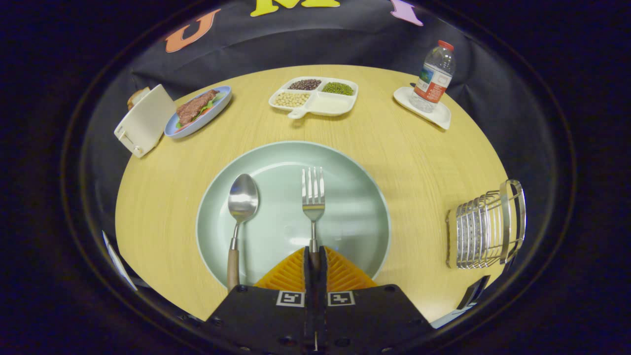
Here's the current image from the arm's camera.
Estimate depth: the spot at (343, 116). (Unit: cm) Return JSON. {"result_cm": 25.0}
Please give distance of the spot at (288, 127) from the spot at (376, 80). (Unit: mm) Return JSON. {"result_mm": 331}
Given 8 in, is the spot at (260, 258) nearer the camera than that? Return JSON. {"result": true}
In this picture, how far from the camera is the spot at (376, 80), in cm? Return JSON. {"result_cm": 33.8}
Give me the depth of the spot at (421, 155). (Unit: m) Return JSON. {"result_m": 0.209}
